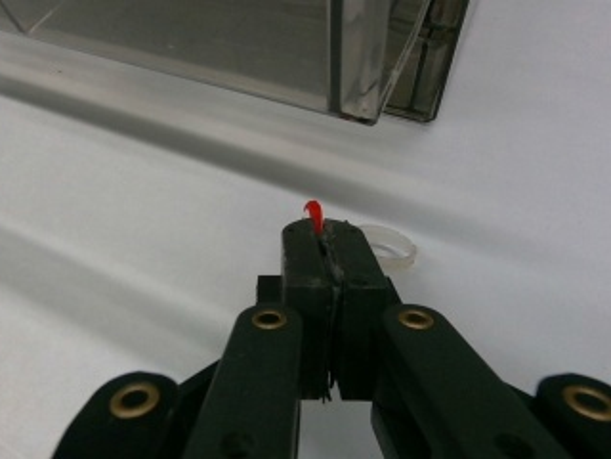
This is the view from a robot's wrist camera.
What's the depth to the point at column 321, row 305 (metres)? about 0.076 m
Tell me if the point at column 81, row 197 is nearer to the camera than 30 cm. yep
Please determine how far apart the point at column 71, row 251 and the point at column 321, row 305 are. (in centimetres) about 10.1 cm
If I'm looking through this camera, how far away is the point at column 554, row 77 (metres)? about 0.168 m
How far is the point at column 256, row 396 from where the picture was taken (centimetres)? about 5.3 cm
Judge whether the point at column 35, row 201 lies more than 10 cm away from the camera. yep
